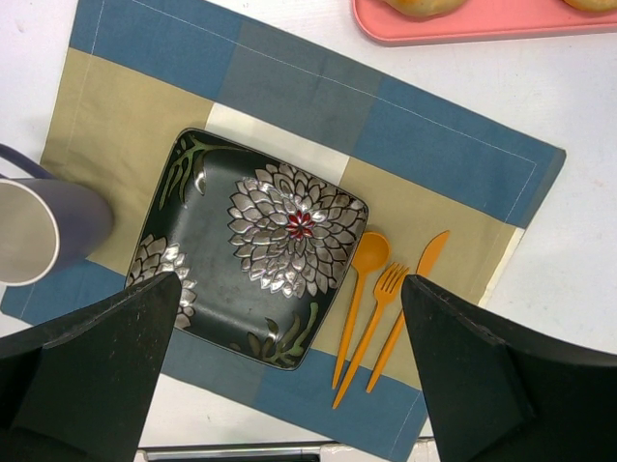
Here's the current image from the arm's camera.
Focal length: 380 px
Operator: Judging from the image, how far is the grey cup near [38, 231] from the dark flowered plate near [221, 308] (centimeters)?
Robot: 19cm
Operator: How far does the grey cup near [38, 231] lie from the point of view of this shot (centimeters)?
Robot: 35cm
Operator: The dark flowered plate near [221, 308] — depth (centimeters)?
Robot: 38cm
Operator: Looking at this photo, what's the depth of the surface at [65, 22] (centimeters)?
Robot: 34cm
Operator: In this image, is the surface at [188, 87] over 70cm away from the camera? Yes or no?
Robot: no
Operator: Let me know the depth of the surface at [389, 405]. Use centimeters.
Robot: 40cm
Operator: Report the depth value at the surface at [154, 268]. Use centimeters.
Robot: 37cm
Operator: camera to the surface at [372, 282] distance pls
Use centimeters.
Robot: 38cm
